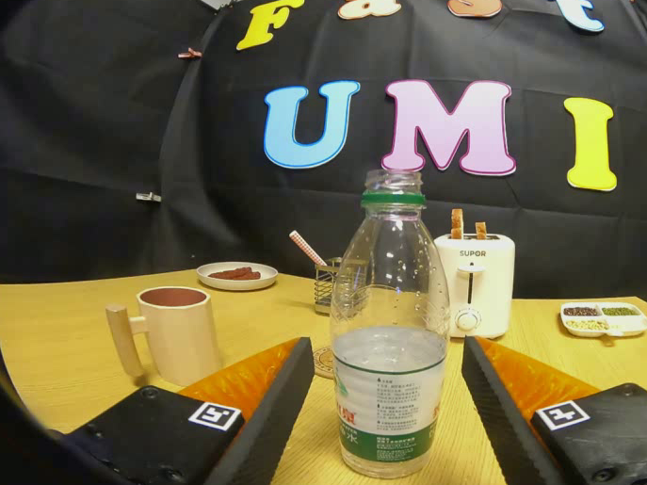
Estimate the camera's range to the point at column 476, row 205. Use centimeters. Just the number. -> 66.7
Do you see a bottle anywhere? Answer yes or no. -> Yes.
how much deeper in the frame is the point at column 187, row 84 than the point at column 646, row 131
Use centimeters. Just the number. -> 69.4
